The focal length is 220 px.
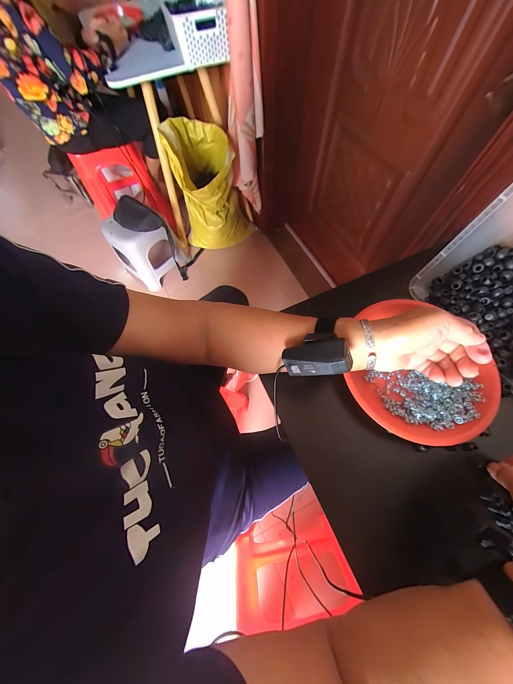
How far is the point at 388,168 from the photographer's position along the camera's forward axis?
72.5 centimetres

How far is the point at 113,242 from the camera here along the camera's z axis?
1076 mm

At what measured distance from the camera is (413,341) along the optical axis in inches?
9.08

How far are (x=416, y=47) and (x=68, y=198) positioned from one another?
1.893 meters

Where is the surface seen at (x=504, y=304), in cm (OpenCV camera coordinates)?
(36.5, -5.5, 33.0)

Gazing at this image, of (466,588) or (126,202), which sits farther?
(126,202)

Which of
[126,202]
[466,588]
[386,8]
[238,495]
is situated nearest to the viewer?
[466,588]

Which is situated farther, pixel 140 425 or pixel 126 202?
pixel 126 202

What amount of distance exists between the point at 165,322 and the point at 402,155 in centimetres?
85.5

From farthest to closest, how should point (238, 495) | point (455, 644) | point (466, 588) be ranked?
point (238, 495)
point (466, 588)
point (455, 644)

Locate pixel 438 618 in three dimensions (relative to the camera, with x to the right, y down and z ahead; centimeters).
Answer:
(15.0, 22.8, 18.5)

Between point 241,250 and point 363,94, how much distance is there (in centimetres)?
88.7

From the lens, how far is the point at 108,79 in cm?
77.6

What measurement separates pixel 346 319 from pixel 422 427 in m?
0.169

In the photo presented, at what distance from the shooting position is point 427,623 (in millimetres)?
185

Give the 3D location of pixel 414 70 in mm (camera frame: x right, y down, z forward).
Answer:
(387, -663, 549)

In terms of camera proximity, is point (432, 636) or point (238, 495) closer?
point (432, 636)

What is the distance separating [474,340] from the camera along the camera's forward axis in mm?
230

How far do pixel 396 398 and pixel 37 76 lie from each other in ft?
4.695

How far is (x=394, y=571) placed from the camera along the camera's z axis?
24.9cm

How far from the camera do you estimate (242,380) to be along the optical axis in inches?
42.36

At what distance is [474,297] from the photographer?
34.2 cm

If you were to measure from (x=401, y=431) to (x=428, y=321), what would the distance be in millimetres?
139
